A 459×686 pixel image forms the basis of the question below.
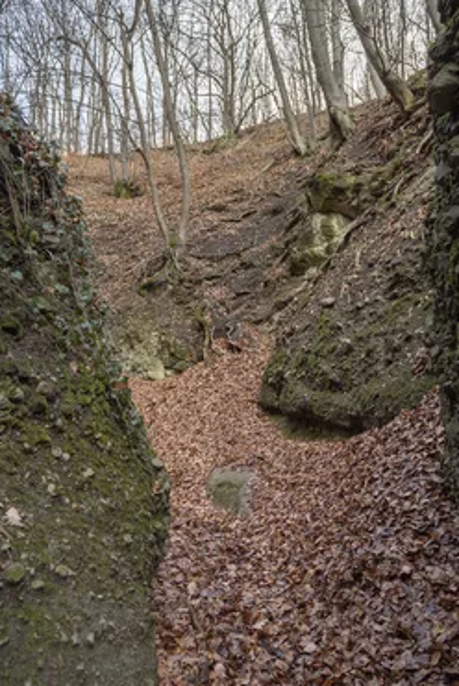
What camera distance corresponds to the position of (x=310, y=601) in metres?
4.65

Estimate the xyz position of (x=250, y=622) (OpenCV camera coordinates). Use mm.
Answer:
(192, 2427, 4575)

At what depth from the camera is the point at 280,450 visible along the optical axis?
824 centimetres

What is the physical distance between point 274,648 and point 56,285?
3845 mm

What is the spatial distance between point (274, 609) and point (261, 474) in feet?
9.81

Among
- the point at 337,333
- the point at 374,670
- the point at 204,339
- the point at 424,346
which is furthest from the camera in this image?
the point at 204,339

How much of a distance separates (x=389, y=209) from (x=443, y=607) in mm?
8100

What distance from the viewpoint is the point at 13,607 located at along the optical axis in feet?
10.8

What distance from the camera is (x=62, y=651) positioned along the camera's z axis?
3.32m

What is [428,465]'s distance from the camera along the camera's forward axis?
5.35 meters

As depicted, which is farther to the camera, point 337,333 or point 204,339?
point 204,339

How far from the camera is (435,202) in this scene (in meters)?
4.65

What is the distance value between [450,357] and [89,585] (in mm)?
3155

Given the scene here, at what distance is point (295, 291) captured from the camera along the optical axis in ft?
38.8

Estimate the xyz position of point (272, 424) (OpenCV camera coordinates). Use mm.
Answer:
(773, 1421, 9179)

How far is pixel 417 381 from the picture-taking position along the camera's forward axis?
6939 millimetres

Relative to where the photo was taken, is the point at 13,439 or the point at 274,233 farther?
the point at 274,233

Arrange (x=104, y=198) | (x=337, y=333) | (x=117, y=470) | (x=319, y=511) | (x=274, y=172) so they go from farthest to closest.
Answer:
1. (x=104, y=198)
2. (x=274, y=172)
3. (x=337, y=333)
4. (x=319, y=511)
5. (x=117, y=470)

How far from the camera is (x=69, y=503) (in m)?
4.14

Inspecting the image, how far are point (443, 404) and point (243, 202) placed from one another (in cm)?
1380

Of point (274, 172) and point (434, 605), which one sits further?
point (274, 172)

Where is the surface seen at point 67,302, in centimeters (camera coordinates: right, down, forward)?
(-161, -41, 539)

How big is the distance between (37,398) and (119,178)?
22540 millimetres
